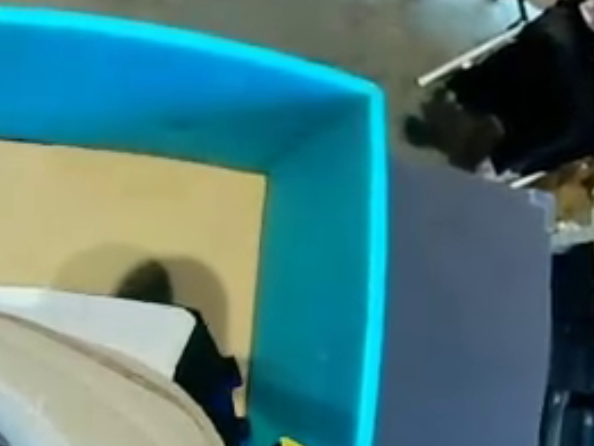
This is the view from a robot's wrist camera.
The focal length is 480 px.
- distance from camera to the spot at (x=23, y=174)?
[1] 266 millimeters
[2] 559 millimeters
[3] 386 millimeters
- 1
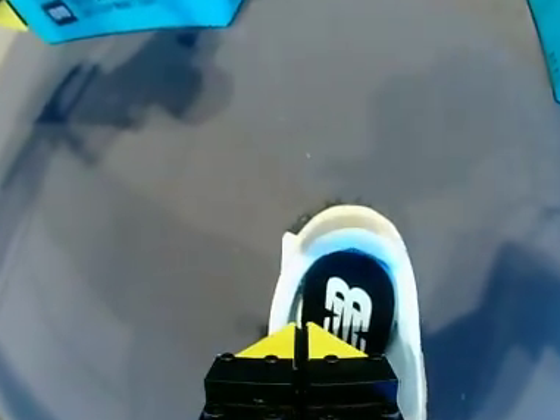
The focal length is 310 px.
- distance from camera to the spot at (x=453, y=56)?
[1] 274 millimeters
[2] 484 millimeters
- 1
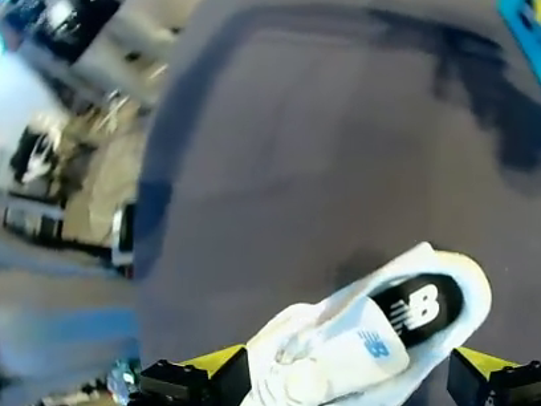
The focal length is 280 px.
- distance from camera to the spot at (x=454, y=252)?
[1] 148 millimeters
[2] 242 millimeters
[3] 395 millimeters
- 2
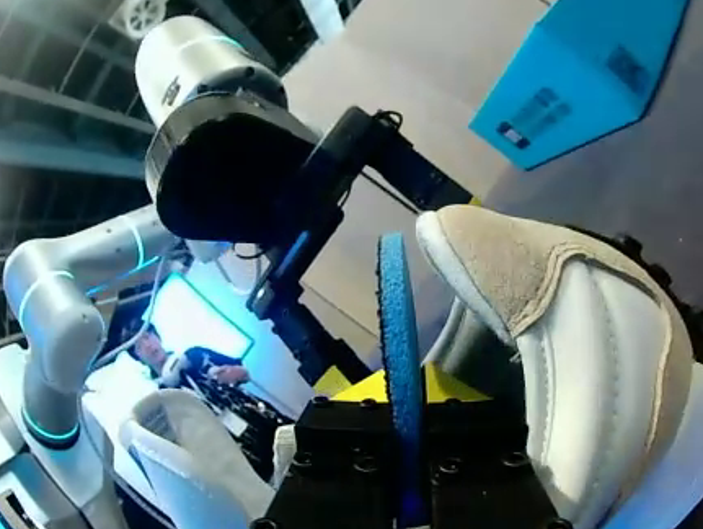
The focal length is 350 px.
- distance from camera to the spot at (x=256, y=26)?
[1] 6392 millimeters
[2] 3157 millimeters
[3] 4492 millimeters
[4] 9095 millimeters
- 3
